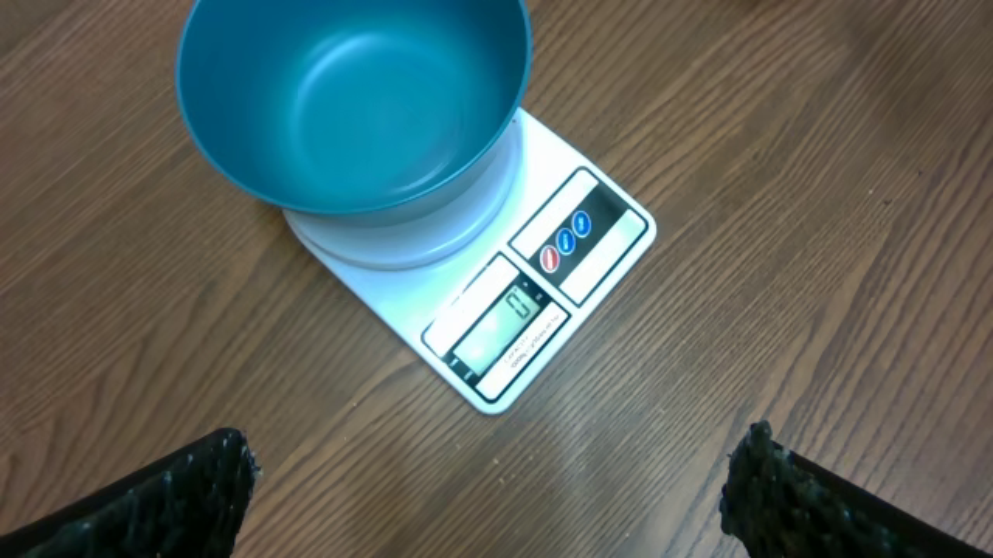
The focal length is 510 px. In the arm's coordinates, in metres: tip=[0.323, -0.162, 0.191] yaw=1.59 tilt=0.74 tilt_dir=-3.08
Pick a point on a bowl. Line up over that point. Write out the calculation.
Bowl: at (356, 103)
Spot straight below the gripper: (510, 438)
Gap right in the picture ~ -0.088 m
Gap up in the picture ~ 0.186 m
Picture right, in the arm's axes = (cos(yaw), sin(yaw)) = (cos(1.59), sin(1.59)) = (-0.019, 1.000)
Picture up, in the arm's axes = (-sin(yaw), cos(yaw)) = (-1.000, -0.019)
Move = gap right * picture right + gap up * picture up = -0.088 * (-0.019, 1.000) + 0.186 * (-1.000, -0.019) = (-0.184, -0.092) m
New position = tip + move = (0.323, -0.162) + (-0.184, -0.092) = (0.139, -0.254) m
Length of the move = sqrt((-0.184)**2 + (-0.092)**2) = 0.206 m
Lined up before the move (within 0.02 m)? 0.206 >= 0.02, so no
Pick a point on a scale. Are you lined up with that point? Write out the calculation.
Scale: at (512, 303)
Spot straight below the gripper: (510, 438)
Gap right in the picture ~ 0.002 m
Gap up in the picture ~ 0.073 m
Picture right, in the arm's axes = (cos(yaw), sin(yaw)) = (cos(1.59), sin(1.59)) = (-0.019, 1.000)
Picture up, in the arm's axes = (-sin(yaw), cos(yaw)) = (-1.000, -0.019)
Move = gap right * picture right + gap up * picture up = 0.002 * (-0.019, 1.000) + 0.073 * (-1.000, -0.019) = (-0.073, 0.001) m
New position = tip + move = (0.323, -0.162) + (-0.073, 0.001) = (0.250, -0.161) m
Length of the move = sqrt((-0.073)**2 + 0.001**2) = 0.073 m
Lined up (within 0.02 m)? 0.073 >= 0.02, so no
